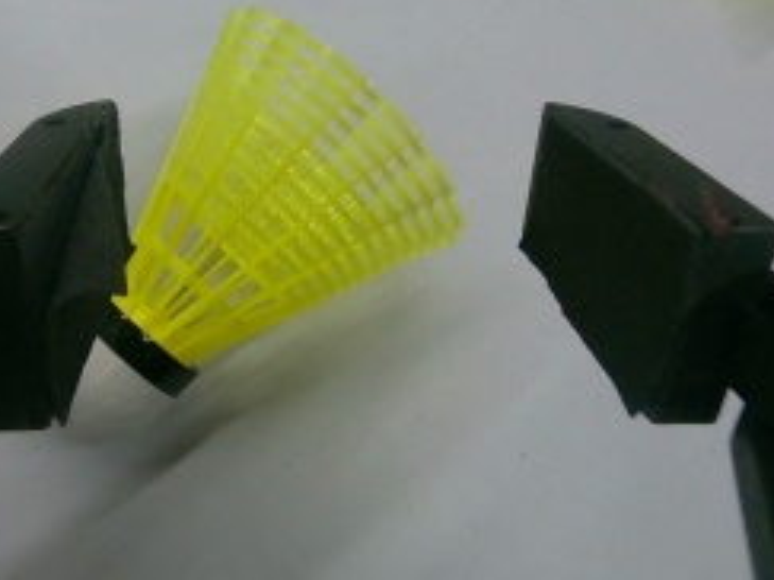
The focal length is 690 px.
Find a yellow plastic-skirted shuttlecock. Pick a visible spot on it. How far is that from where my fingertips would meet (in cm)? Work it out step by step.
Where the fingertips would meet: pixel (324, 168), depth ≈ 10.8 cm
Yellow plastic-skirted shuttlecock: pixel (301, 202), depth ≈ 11.8 cm
Forward = object depth - fingertip depth = 11.8 - 10.8 = 1.0 cm
Right of the fingertips ≈ -0.3 cm
Down from the fingertips ≈ 0.5 cm
Total distance = √(forward² + right² + down²) = √(1.0² + (-0.3)² + 0.5²) = 1.2 cm
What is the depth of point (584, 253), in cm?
9.5
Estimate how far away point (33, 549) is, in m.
0.128
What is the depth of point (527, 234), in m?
0.110
